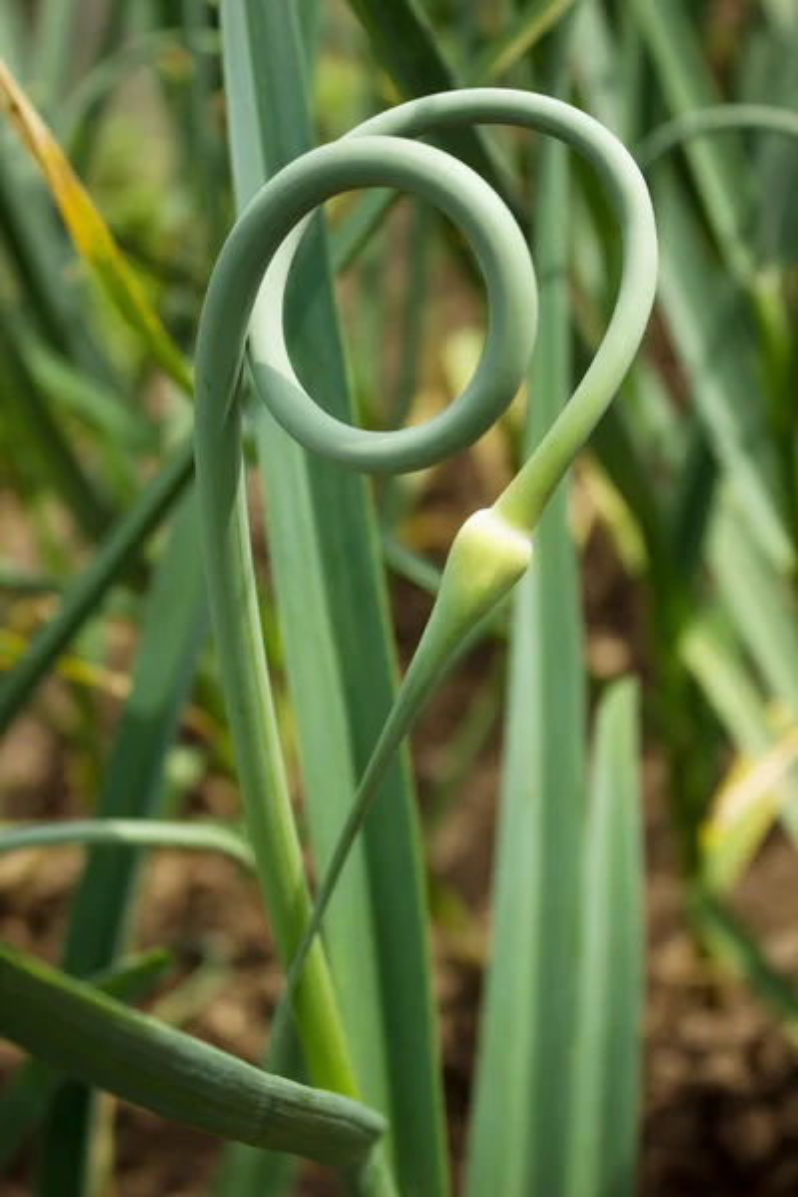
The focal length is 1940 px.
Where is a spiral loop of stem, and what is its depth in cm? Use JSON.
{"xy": [403, 447], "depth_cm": 28.9}
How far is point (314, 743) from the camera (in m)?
0.41
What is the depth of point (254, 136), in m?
0.39
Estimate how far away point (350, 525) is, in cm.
41.9
